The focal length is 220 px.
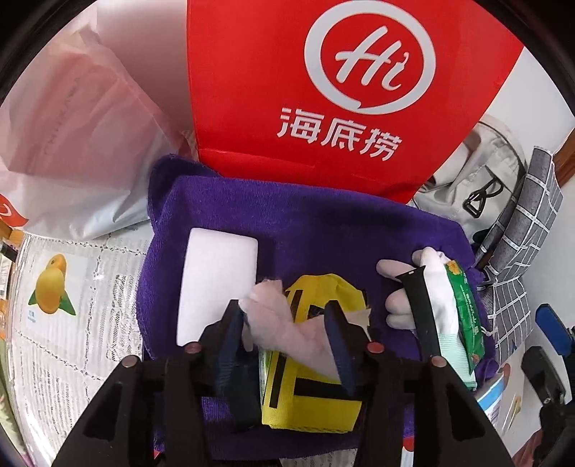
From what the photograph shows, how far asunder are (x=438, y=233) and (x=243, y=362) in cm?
25.1

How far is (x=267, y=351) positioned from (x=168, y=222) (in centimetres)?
11.7

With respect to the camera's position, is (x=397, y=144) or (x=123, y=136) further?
(x=397, y=144)

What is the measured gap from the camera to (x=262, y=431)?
0.12 meters

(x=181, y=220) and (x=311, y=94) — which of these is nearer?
(x=311, y=94)

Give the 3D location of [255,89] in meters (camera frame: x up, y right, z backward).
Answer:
(0.104, -0.018, -0.115)

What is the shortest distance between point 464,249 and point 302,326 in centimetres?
23.6

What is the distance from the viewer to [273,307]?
120 mm

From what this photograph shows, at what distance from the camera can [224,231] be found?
0.18 meters

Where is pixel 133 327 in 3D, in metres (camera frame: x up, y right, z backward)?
(-0.064, -0.124, -0.143)

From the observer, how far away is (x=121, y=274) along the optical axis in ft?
0.51

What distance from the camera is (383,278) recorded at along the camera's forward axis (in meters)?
0.20

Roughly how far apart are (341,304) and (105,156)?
0.20 meters

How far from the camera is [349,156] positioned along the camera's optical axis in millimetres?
165

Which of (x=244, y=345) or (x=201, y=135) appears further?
(x=201, y=135)

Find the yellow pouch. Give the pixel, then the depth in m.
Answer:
(312,392), 0.107 m

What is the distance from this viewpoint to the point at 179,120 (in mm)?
155

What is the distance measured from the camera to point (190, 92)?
115mm

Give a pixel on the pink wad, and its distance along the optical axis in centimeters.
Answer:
(287,331), 11.5 centimeters

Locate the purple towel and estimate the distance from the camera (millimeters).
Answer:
(323, 230), 206 millimeters
